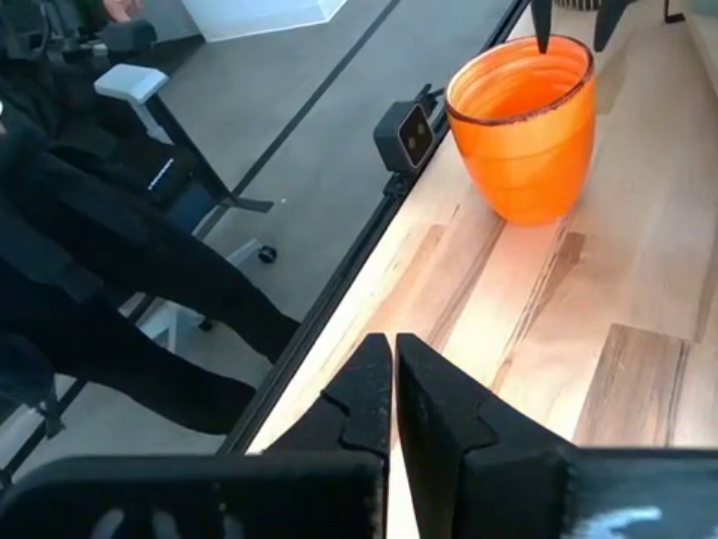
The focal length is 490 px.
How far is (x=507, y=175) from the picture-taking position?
301 millimetres

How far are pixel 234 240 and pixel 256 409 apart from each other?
5.412 feet

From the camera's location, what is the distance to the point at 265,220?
193.2 centimetres

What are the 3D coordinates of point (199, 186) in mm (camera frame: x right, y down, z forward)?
(-433, -225, 1313)

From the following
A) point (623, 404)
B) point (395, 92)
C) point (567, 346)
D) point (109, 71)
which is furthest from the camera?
point (395, 92)

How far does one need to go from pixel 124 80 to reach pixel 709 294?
1.28 m

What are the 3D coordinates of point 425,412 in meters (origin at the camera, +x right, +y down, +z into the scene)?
(0.011, 0.023, 0.078)

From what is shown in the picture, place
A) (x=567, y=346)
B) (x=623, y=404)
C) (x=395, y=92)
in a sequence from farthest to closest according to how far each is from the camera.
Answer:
(x=395, y=92) > (x=567, y=346) > (x=623, y=404)

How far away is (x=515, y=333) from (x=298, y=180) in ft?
5.88

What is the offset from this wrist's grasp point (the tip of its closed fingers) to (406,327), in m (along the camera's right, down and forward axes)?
(0.025, 0.021, 0.232)

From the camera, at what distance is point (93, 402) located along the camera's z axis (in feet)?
5.50

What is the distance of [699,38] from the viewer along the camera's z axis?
350 millimetres

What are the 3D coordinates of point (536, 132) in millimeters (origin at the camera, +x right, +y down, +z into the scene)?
(100, -77, 277)

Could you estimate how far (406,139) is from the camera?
0.41m

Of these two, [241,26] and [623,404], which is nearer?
[623,404]

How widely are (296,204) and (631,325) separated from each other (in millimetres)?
1707

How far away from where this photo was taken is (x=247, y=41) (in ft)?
10.85

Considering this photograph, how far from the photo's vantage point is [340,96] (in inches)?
91.46

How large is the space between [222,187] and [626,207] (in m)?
1.44

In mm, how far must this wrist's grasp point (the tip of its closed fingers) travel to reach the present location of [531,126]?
212

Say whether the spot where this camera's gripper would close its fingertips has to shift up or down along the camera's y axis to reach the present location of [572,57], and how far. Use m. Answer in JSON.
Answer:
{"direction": "up", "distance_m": 0.146}

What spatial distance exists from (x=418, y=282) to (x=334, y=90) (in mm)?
2217

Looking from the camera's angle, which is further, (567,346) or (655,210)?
(655,210)

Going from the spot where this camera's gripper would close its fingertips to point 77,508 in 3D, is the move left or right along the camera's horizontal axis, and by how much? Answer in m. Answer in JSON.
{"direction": "left", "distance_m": 0.029}

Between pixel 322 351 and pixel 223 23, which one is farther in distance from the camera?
pixel 223 23

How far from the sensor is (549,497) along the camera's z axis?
1.68 inches

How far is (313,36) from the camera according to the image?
290.8cm
